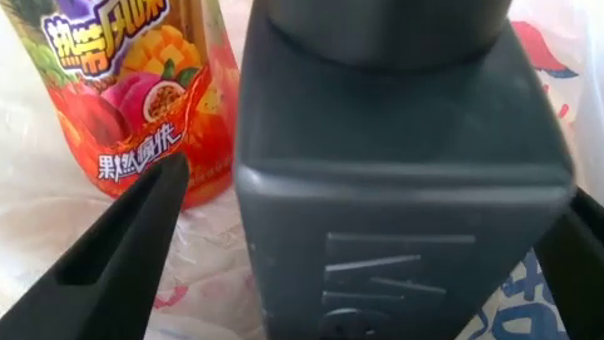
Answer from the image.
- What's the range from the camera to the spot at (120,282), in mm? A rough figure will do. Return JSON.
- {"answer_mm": 80}
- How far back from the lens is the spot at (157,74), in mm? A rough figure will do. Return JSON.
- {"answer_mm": 114}
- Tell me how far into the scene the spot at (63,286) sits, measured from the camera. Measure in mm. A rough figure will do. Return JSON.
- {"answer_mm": 73}
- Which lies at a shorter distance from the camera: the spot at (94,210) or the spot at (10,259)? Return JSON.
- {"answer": "spot at (10,259)"}
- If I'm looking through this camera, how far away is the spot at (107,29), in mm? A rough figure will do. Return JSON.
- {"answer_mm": 96}
